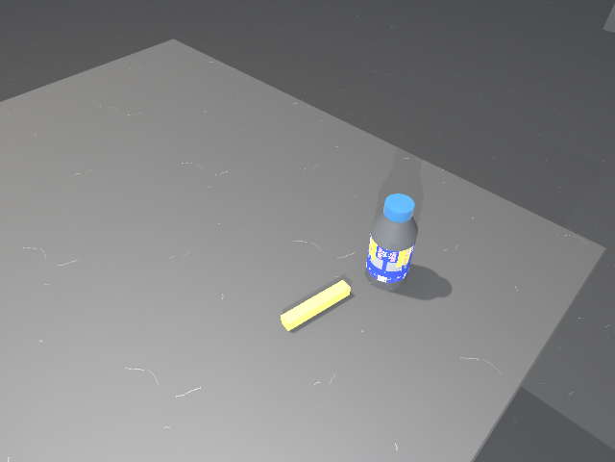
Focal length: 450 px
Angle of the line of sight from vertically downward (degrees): 45 degrees
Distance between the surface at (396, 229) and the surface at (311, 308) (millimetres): 125 mm
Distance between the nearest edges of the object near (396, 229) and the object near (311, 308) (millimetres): 30 mm
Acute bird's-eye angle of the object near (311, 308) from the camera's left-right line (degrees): 35 degrees
